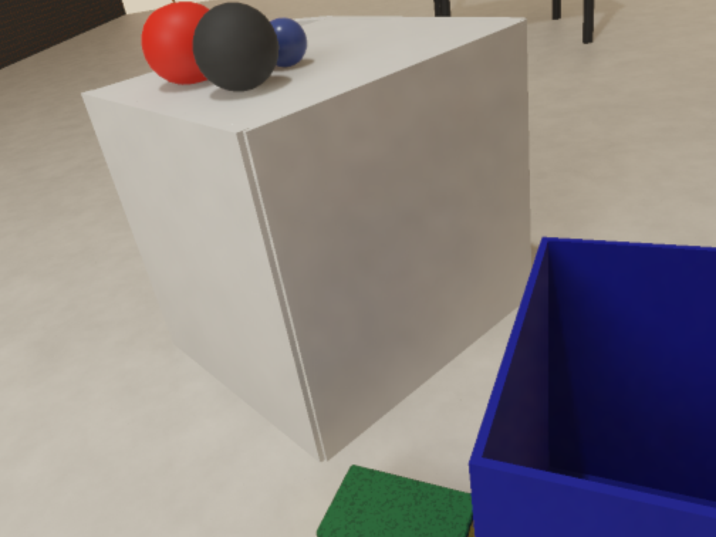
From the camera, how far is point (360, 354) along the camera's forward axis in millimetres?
556

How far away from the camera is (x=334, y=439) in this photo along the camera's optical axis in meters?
0.566

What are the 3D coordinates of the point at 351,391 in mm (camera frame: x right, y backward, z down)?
(-6, -563, 111)

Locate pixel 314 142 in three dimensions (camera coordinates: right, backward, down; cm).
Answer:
(-3.2, -45.0, -9.2)

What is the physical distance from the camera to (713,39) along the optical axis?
5.069 feet

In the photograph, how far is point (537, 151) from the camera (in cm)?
110.7

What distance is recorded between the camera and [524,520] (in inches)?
10.78

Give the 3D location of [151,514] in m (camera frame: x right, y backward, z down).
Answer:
(-0.181, -0.546, 0.216)

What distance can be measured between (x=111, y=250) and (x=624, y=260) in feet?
2.789

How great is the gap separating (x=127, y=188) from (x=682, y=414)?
21.03 inches

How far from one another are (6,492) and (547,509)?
1.783 feet

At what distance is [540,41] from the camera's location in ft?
5.892

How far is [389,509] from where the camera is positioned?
1.536 feet

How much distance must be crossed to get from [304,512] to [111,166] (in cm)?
39.1

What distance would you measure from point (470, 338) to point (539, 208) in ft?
1.092

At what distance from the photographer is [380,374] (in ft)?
1.915

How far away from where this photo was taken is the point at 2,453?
0.640 m

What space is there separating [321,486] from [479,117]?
0.362 m
